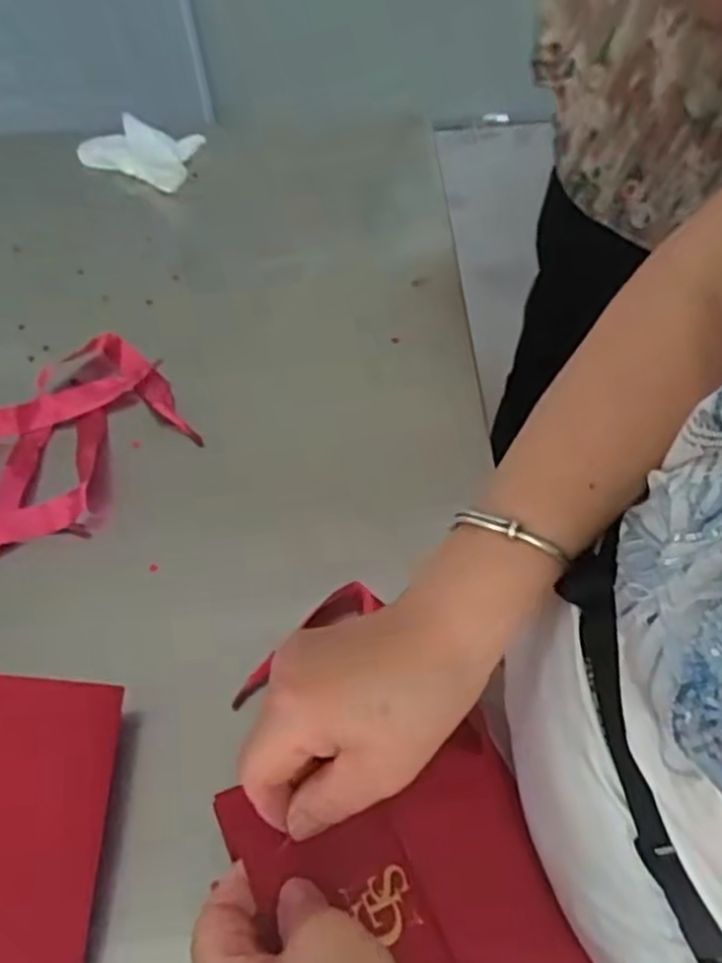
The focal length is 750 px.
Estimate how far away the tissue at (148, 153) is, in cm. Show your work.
Endpoints: (82, 141), (188, 176)
True span ≈ 10.1 cm
Apparent span = √((188 - 82)² + (176 - 141)²) = 112 px
Depth = focal length × true span / apparent span = 750 × 10.1 / 112 = 67.6 cm
